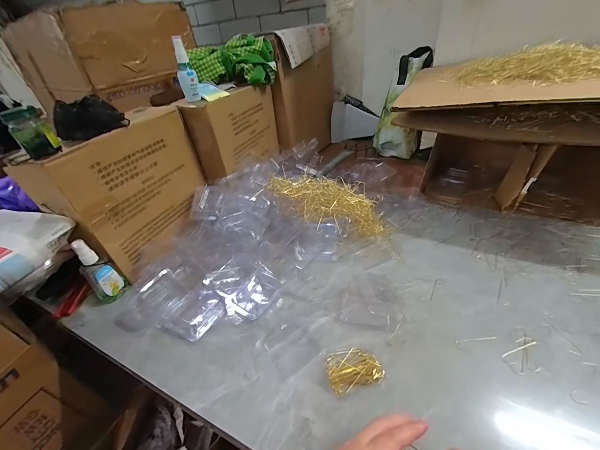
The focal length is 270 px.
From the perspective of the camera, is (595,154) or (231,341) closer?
(231,341)

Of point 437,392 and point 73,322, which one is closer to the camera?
point 437,392

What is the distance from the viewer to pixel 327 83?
40.24 inches

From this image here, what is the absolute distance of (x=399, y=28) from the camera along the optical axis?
85.3 cm

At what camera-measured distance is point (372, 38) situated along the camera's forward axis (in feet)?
2.984

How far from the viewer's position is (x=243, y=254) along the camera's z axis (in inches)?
21.26

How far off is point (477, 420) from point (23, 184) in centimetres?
73.7

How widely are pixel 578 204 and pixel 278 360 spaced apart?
73.6 cm

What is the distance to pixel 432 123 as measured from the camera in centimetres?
54.0

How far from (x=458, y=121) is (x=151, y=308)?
68.6cm

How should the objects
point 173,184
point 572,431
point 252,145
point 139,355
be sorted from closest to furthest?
1. point 572,431
2. point 139,355
3. point 173,184
4. point 252,145

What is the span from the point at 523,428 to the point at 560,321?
0.595 feet

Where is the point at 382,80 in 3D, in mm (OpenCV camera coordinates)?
(292, -512, 964)

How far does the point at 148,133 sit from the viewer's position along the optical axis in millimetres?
533

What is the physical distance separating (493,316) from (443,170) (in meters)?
0.520

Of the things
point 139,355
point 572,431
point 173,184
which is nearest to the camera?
point 572,431

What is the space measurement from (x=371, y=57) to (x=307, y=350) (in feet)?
3.167

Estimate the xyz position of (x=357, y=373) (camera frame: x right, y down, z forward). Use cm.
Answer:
(7.6, 19.5, 35.7)

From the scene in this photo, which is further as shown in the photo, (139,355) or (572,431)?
(139,355)

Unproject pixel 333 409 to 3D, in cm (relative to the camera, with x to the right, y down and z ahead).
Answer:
(4.2, 23.0, 33.9)

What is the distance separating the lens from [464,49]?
0.728 m

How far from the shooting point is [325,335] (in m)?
0.416

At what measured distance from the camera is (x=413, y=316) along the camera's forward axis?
427mm
